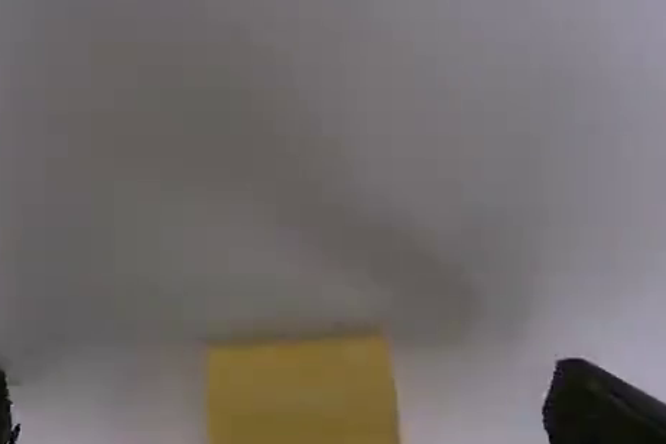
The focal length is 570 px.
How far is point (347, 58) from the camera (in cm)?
7.3
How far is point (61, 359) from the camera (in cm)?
9.8
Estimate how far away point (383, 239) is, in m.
0.091
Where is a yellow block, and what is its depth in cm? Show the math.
Pixel: (302, 412)
Edges: (210, 432), (398, 432)
Size in the image = 398 - 210 = 188 px
Real size ~ 3.1 cm
Depth = focal length * real size / size in the image = 570 * 3.1 / 188 = 9.4 cm
